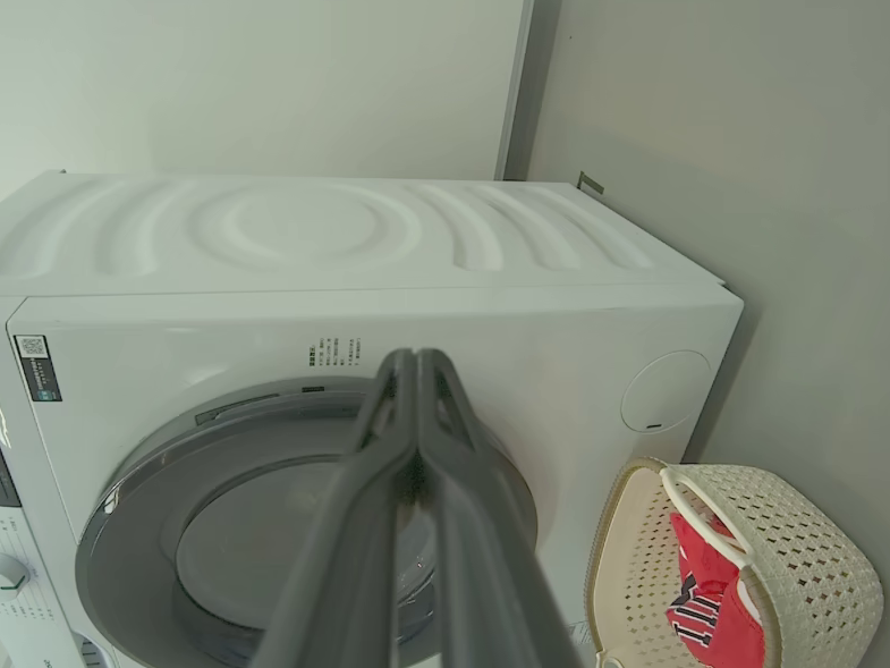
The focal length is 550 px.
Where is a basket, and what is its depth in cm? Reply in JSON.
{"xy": [807, 590], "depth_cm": 40.1}
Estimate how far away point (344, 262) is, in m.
0.584
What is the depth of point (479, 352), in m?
0.528
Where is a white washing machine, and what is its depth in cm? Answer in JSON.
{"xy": [127, 348], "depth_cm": 46.8}
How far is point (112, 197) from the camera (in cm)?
70.1
